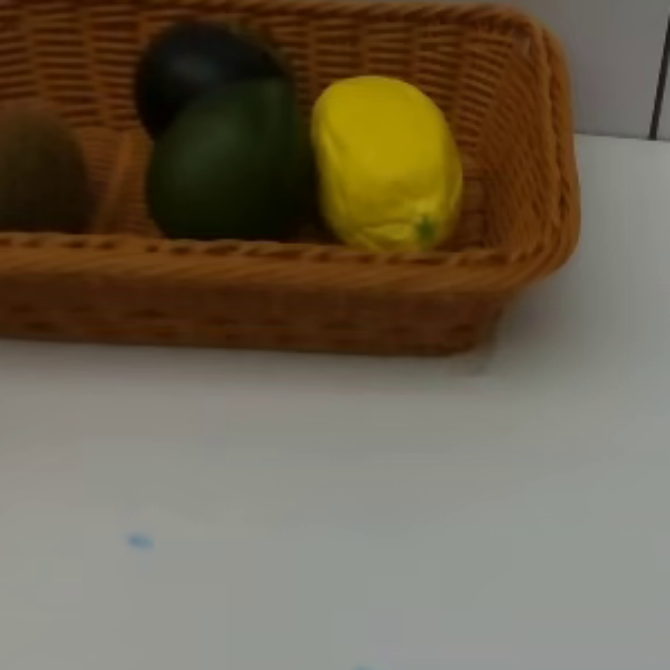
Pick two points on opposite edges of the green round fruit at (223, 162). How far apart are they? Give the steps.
Actual size ≈ 6.4 cm
Edges: (148, 169), (311, 155)
Size in the image = sqrt((311 - 148)^2 + (169 - 155)^2) = 164 px
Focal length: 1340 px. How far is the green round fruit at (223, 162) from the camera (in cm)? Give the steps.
Distance = focal length * actual size / size in the image = 1340 * 6.4 / 164 = 52.3 cm
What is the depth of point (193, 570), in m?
0.480
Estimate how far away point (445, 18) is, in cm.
63.0
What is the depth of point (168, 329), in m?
0.544
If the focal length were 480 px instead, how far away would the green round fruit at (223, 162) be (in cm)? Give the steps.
Distance = focal length * actual size / size in the image = 480 * 6.4 / 164 = 18.7 cm
